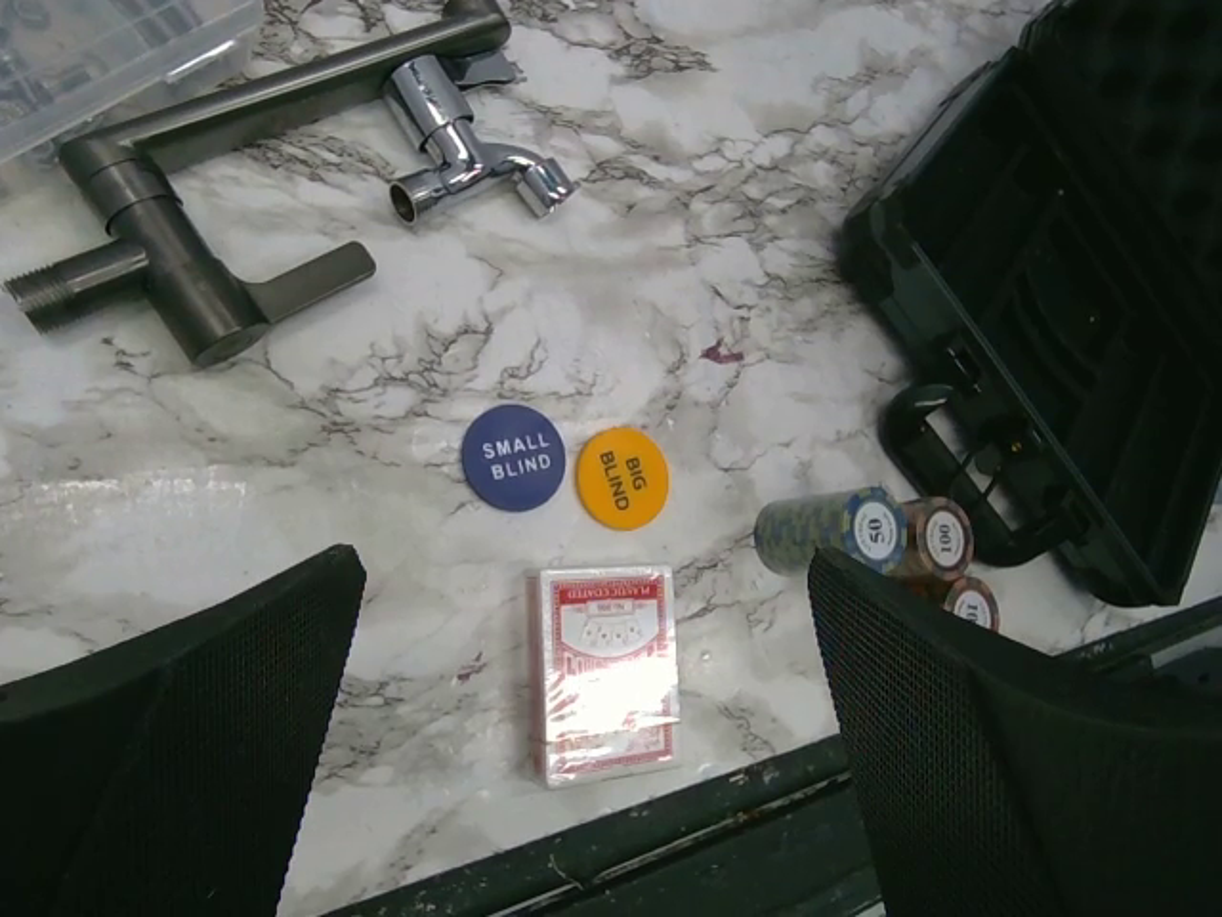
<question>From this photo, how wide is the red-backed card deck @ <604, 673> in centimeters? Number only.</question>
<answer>6.7</answer>
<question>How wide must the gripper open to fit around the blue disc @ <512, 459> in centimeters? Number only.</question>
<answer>4.7</answer>
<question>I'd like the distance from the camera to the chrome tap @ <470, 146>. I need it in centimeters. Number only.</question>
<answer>32.2</answer>
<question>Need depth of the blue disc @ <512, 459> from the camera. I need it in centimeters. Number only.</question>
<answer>33.3</answer>
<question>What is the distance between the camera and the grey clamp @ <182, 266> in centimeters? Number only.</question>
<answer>26.1</answer>
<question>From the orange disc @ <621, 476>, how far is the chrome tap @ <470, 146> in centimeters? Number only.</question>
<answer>16.1</answer>
